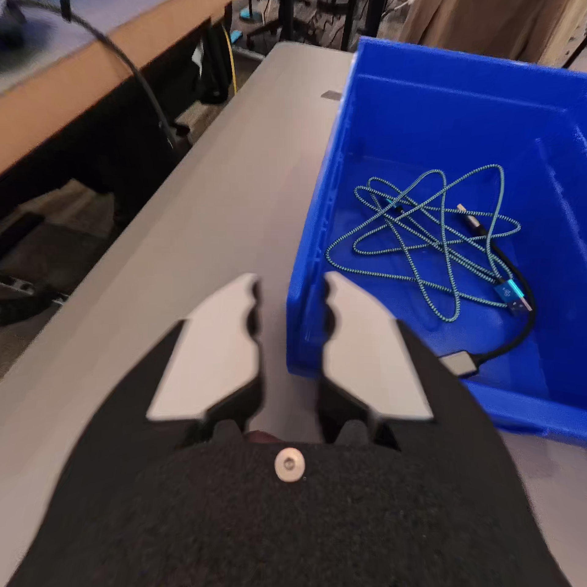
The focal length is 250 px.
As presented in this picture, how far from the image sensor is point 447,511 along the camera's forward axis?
0.043 metres

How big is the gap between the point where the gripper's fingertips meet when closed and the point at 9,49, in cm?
27.6

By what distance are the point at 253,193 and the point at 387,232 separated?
148mm

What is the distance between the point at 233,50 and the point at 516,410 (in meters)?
2.930

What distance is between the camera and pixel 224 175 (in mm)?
280

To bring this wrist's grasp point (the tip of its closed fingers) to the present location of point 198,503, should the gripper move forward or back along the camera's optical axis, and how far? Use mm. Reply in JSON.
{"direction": "back", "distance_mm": 99}

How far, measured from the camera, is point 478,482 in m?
0.050

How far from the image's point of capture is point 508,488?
4.9 centimetres

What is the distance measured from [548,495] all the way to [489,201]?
0.269 meters

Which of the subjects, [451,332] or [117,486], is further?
[451,332]

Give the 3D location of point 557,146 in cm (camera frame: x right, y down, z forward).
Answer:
(24.4, -13.6, 22.7)

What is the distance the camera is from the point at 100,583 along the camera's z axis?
0.118 ft

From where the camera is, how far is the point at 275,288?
0.216m

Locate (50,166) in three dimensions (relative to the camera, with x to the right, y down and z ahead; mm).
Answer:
(-222, -117, 226)

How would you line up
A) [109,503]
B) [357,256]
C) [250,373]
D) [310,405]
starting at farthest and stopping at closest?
[357,256] → [310,405] → [250,373] → [109,503]

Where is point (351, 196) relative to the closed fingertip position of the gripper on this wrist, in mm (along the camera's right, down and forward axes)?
(65, -98, 128)

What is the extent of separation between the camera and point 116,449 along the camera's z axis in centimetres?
5.5

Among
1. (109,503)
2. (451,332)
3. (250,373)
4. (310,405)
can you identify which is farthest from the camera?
(451,332)

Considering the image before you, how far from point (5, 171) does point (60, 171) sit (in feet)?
0.310

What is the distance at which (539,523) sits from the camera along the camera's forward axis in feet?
0.489

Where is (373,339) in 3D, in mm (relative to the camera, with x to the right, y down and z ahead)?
(27, 16, 84)

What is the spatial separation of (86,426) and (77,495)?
0.051ft

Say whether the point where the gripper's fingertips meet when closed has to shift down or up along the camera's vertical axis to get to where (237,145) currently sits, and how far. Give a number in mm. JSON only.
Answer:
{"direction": "up", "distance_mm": 175}

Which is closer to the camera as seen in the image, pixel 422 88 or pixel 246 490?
pixel 246 490

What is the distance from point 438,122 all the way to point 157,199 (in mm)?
307

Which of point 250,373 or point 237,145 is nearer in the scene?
point 250,373

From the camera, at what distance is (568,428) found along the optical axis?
0.127 metres
